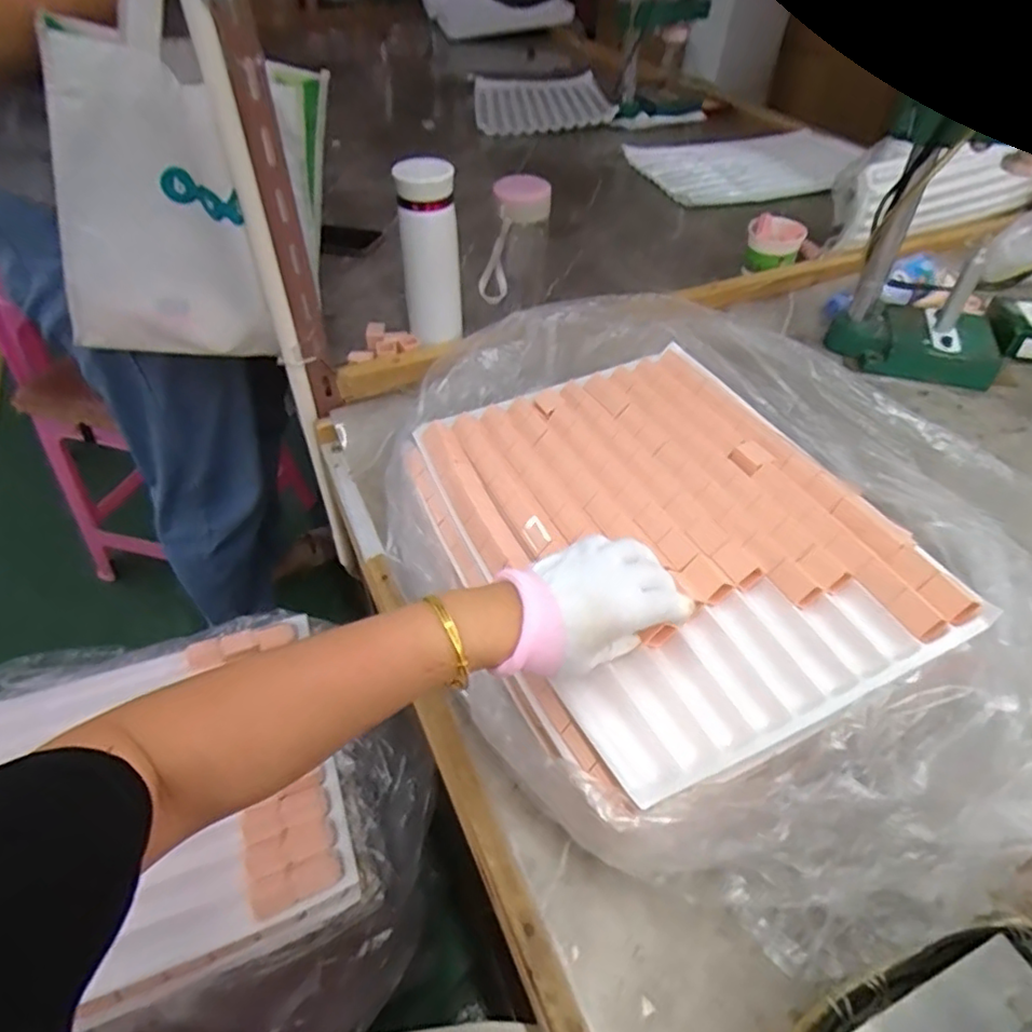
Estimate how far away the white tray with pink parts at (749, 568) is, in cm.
53.5
